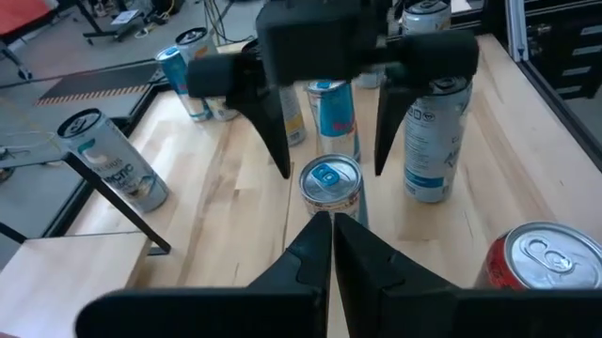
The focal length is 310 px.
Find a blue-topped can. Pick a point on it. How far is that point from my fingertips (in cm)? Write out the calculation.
Where the fingertips would meet: pixel (331, 225), depth ≈ 11.0 cm
Blue-topped can: pixel (331, 98), depth ≈ 34.1 cm
Forward = object depth - fingertip depth = 34.1 - 11.0 = 23.1 cm
Right of the fingertips ≈ 2.1 cm
Down from the fingertips ≈ -10.2 cm
Distance = √(forward² + right² + down²) = √(23.1² + 2.1² + (-10.2)²) = 25.3 cm
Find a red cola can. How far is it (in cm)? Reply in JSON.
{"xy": [544, 256], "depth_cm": 18.2}
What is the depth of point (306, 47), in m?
0.14
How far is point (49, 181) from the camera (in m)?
2.10
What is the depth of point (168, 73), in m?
0.52
